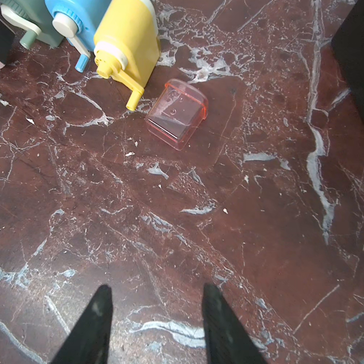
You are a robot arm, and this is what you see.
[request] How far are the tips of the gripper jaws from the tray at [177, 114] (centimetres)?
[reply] ~19.9 cm.
